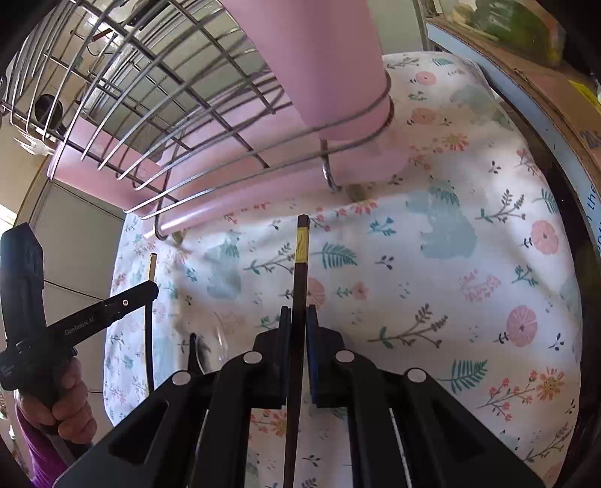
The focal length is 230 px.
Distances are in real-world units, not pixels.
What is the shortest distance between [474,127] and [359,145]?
0.100 metres

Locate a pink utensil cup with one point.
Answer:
[330,56]

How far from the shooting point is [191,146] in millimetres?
201

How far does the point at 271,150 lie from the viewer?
0.472 ft

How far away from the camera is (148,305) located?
175mm

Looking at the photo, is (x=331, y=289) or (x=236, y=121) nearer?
(x=331, y=289)

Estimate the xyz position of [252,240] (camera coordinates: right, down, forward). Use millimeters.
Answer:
(-35, -11, 175)

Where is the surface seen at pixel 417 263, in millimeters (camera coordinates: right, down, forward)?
(68, 4, 121)

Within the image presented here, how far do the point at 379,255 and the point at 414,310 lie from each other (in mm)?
39

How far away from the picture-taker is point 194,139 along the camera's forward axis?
0.671 feet

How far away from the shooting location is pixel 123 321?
230mm

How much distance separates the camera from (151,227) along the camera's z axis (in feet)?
0.665

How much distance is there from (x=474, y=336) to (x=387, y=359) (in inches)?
2.00

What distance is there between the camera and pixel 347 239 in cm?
14.5

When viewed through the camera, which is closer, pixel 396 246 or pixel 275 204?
pixel 396 246

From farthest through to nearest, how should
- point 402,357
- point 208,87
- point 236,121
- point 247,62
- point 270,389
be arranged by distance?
point 208,87 → point 247,62 → point 236,121 → point 402,357 → point 270,389

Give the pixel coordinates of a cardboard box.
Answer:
(544, 86)

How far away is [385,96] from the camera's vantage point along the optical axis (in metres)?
0.091

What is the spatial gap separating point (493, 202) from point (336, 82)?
0.118m
